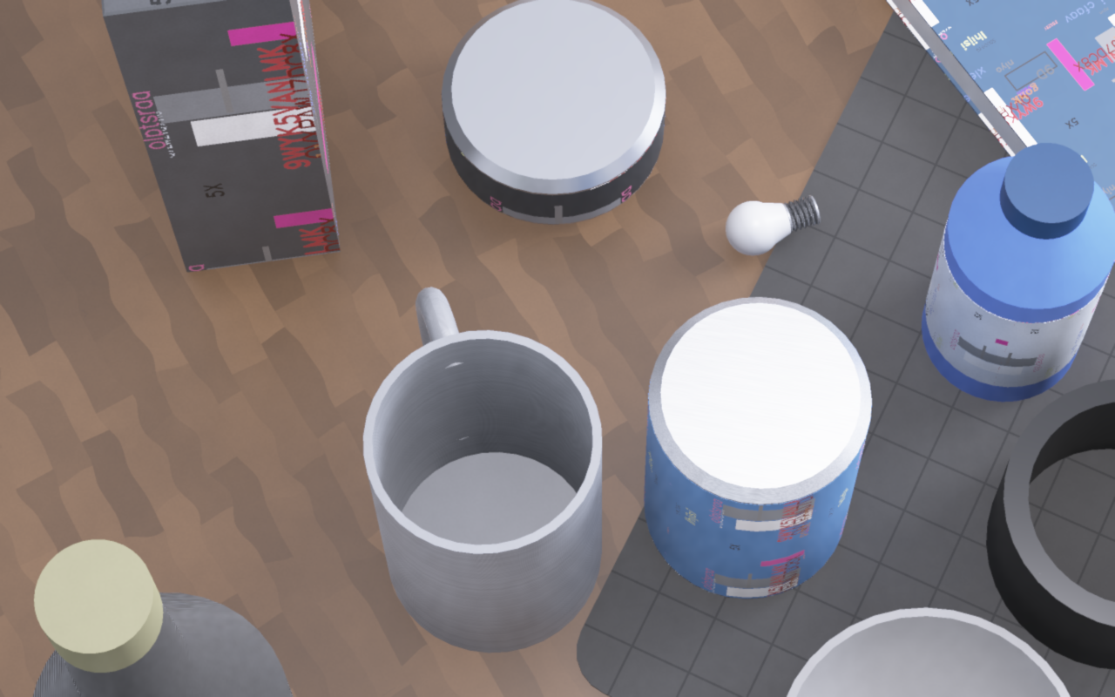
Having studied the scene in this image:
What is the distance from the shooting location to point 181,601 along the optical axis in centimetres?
80.5

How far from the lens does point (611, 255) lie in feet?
3.51

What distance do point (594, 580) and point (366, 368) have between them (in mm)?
121

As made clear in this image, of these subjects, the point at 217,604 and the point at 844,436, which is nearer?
the point at 217,604

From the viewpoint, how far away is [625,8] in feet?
3.65

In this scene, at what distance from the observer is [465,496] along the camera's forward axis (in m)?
1.03

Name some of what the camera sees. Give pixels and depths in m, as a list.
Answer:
- bottle (1018, 274): 0.957 m
- can (753, 445): 0.920 m

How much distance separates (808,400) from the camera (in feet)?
3.04

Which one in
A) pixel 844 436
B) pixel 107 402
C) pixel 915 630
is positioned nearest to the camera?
pixel 844 436

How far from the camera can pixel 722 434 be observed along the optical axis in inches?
36.28

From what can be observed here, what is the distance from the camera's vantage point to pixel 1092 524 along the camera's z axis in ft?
3.36

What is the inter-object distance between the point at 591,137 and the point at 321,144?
0.10m

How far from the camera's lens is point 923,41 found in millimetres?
1101

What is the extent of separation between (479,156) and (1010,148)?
0.21 meters

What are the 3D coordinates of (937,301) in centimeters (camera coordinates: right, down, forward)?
(13.7, -1.7, 101.2)

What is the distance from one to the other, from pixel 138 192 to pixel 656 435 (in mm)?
265

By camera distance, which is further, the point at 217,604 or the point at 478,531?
the point at 478,531

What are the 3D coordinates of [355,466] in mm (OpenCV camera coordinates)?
(-75, 44, 1037)
